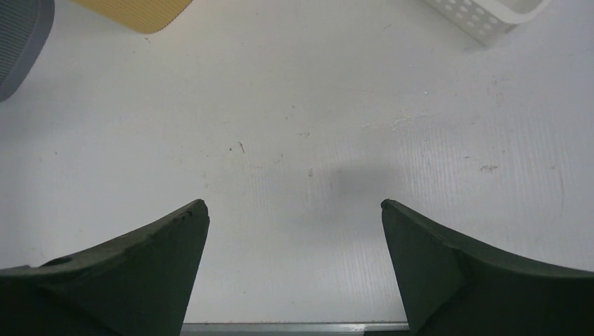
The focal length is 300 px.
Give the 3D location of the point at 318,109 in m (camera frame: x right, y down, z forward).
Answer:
(0.026, -0.068, 0.377)

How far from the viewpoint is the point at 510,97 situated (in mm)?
330

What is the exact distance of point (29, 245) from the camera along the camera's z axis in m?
0.480

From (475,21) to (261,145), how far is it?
0.271 m

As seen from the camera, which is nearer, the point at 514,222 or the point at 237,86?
the point at 514,222

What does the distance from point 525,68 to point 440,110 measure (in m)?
0.094

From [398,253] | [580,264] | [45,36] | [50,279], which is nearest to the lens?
[50,279]

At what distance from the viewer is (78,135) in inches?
18.07

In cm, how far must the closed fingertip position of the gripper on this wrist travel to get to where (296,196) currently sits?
23.4

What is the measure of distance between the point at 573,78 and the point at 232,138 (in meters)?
0.390

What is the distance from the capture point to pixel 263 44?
15.51 inches

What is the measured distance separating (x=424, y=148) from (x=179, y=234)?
0.307 metres

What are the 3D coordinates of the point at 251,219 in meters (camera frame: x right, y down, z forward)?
(-0.059, 0.072, 0.395)

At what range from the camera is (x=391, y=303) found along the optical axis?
35.6 cm

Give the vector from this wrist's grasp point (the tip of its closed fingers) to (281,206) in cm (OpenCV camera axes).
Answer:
(-1.9, 3.6, 23.7)

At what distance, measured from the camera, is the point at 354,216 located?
366 mm

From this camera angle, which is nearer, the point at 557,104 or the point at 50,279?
the point at 50,279

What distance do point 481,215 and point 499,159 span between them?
6.4cm

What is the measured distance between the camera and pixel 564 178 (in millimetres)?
318

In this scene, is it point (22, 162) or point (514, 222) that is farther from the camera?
point (22, 162)

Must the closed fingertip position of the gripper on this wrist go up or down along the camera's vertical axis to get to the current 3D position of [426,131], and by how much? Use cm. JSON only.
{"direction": "up", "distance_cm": 5.5}

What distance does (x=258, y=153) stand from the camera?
39.4 cm

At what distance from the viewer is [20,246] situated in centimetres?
48.5

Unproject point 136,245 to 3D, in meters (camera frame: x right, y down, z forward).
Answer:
(-0.047, 0.024, 0.087)

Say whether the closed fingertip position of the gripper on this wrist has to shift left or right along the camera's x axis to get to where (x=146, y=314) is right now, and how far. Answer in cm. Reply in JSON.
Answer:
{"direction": "left", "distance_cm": 4.4}

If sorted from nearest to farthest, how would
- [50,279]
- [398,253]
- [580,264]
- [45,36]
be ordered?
[50,279] → [398,253] → [580,264] → [45,36]

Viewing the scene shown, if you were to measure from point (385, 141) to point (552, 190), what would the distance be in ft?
0.597
